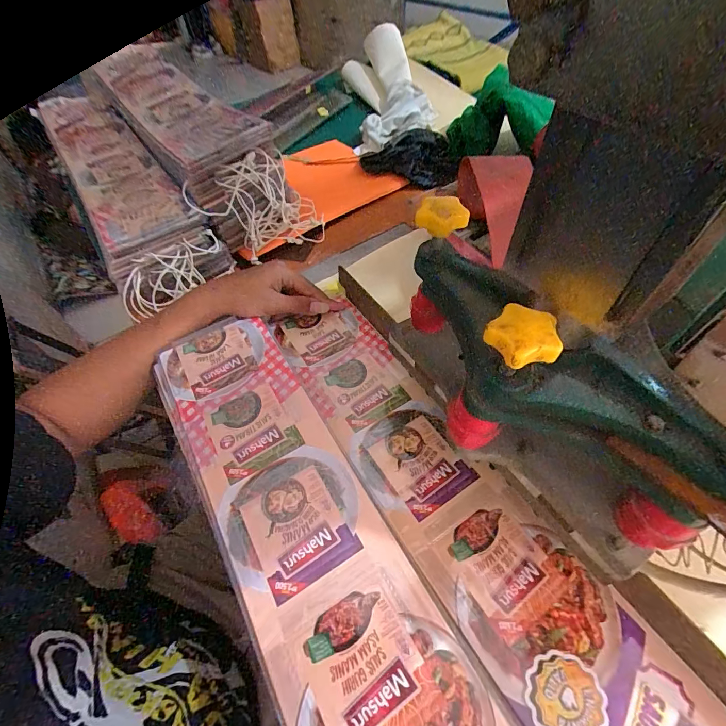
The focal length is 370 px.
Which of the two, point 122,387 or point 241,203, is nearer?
point 122,387

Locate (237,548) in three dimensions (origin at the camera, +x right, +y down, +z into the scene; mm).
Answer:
(-105, 156, 308)

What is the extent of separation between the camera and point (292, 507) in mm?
326

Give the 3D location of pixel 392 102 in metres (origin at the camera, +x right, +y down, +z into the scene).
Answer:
(0.069, -0.620, 0.873)

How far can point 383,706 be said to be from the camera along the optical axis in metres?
0.242

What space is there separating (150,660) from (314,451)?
0.732ft

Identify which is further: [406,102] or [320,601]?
[406,102]

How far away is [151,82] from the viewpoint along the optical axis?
2.416ft

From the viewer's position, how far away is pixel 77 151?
2.302 ft

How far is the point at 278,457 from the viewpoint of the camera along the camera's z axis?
1.167ft

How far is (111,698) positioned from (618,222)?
1.688ft

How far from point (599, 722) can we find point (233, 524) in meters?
0.305

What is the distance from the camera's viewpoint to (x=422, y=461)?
0.377 metres

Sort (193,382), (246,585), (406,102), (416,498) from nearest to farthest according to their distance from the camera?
(246,585) < (416,498) < (193,382) < (406,102)

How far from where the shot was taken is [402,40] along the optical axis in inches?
41.16

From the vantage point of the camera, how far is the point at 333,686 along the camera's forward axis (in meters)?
0.251

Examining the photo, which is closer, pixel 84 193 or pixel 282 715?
pixel 282 715

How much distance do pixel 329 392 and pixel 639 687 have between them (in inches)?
13.91

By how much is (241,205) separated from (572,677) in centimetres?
65.2

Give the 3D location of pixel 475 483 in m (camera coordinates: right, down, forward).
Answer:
(0.110, 0.118, 0.358)

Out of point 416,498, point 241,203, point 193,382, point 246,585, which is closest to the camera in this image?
point 246,585

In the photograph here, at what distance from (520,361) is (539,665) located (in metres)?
0.251

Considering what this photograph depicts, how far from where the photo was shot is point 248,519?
12.63 inches
